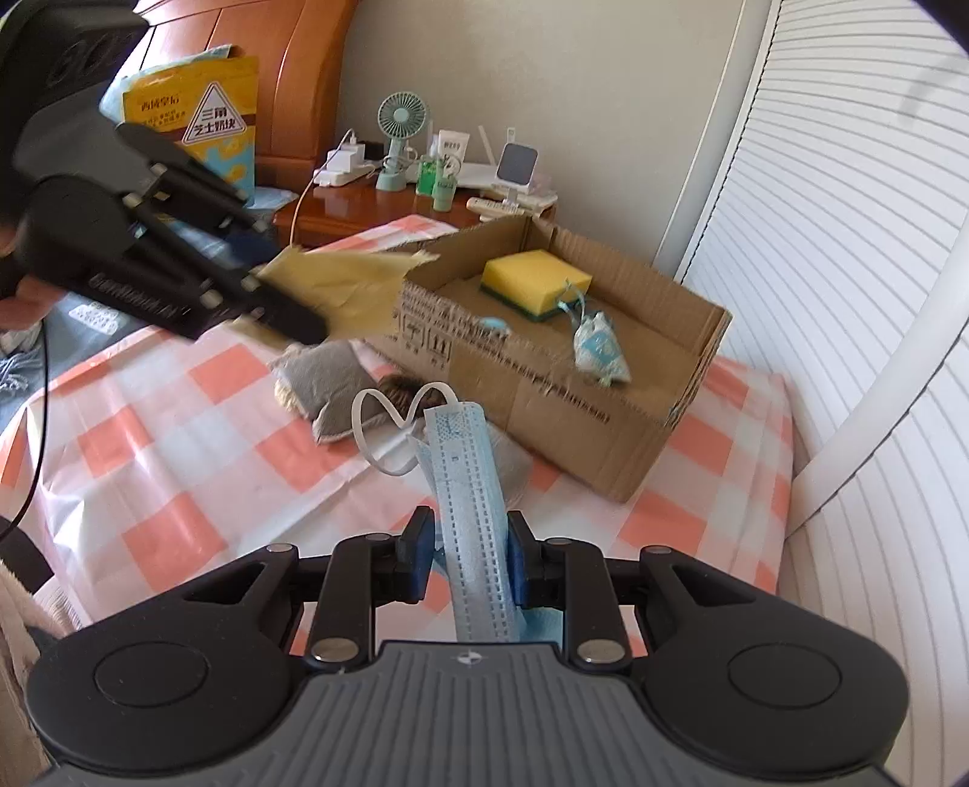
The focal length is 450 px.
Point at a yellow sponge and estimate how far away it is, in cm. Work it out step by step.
Location: (530, 279)
Edges: (492, 259), (569, 301)
Apparent size = √((569 − 492)² + (301 − 259)²) = 88 px
Physical size ≈ 8.1 cm
Depth = focal length × physical size / apparent size = 450 × 8.1 / 88 = 41.4 cm
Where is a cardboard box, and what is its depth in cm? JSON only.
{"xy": [604, 435], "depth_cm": 26.2}
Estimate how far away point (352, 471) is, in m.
0.277
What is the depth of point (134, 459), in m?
0.247
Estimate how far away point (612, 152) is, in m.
0.848
